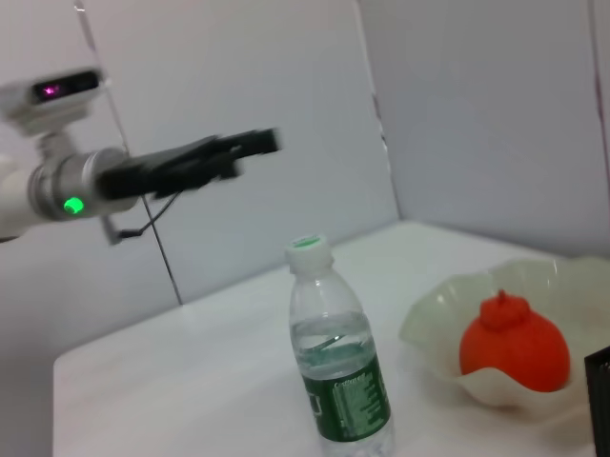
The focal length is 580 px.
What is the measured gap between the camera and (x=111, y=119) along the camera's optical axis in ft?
2.557

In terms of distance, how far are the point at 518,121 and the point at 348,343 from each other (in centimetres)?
43.6

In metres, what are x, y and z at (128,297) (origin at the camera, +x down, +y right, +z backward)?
(0.098, -0.264, -0.837)

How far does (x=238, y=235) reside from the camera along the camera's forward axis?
2.910ft

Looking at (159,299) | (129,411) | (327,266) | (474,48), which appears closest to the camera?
(327,266)

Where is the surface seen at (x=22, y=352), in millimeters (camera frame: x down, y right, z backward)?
(166, -390, -788)

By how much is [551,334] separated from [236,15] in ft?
1.996

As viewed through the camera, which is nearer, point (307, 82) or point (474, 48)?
point (474, 48)

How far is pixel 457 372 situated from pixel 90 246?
1.753ft

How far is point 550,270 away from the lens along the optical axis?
56.2 cm

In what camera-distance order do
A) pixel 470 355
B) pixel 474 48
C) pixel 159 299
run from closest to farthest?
pixel 470 355 → pixel 474 48 → pixel 159 299

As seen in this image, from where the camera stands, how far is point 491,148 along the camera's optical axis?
769mm

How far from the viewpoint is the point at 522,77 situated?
687mm

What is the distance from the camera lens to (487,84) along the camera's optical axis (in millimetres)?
737

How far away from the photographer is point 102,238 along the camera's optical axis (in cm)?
80.8

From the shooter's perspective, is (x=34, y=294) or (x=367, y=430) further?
(x=34, y=294)

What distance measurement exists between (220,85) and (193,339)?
361 millimetres

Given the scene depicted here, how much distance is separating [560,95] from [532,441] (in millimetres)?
398

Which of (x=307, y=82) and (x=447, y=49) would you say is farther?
(x=307, y=82)

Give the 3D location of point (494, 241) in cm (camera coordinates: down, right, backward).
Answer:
(1.6, 25.6, -81.2)

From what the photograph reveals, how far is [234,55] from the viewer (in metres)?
0.832

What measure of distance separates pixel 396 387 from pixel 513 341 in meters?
0.125

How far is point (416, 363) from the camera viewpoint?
557 millimetres
